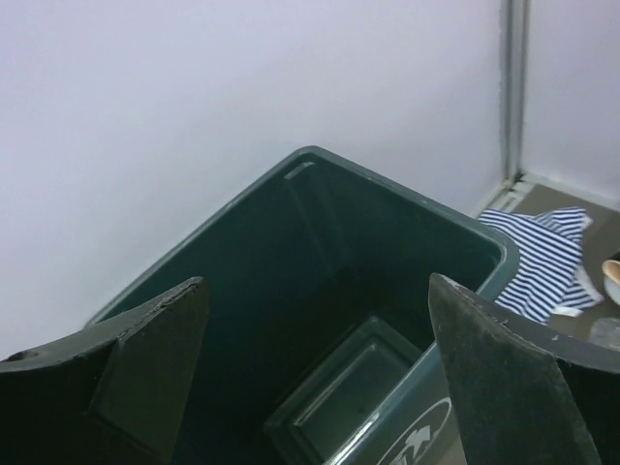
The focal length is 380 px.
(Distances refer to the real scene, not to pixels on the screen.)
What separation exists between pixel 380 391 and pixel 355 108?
40.7cm

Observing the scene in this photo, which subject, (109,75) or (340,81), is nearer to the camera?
(109,75)

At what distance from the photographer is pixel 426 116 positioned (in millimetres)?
543

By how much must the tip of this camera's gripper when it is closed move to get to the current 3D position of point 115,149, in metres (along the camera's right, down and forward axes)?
(-0.172, -0.091, 0.172)

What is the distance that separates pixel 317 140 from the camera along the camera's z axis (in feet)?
1.463

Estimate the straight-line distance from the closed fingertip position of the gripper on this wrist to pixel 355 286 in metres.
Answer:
0.439

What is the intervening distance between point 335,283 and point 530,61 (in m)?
0.469

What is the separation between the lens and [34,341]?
352 millimetres

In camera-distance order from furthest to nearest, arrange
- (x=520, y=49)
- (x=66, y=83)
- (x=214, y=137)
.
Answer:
(x=520, y=49) → (x=214, y=137) → (x=66, y=83)

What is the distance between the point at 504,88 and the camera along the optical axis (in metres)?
0.624

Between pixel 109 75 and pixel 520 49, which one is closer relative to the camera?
pixel 109 75

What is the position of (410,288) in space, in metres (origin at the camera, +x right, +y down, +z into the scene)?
(0.114, 0.066, 0.452)

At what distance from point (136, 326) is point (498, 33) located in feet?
2.112

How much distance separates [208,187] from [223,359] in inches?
9.14

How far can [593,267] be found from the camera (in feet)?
1.891

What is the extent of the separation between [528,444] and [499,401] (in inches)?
0.49

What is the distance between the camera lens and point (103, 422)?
7.8 cm

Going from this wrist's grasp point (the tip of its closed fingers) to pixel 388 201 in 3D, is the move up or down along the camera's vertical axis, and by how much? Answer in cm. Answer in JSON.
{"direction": "up", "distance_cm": 4.8}

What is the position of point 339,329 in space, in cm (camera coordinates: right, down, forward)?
(4.0, 15.7, 61.4)

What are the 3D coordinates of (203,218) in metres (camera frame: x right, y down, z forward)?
(-0.118, -0.016, 0.403)

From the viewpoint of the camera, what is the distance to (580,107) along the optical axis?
58.9cm

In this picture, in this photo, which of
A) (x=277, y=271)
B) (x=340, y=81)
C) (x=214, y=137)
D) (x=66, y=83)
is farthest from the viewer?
(x=277, y=271)

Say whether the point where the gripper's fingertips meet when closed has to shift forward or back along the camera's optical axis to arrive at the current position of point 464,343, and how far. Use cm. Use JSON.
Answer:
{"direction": "back", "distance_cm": 3.9}

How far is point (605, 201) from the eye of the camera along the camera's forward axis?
0.647 metres

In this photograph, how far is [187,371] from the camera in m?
0.126

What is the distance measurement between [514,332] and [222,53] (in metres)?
0.338

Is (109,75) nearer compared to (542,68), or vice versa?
(109,75)
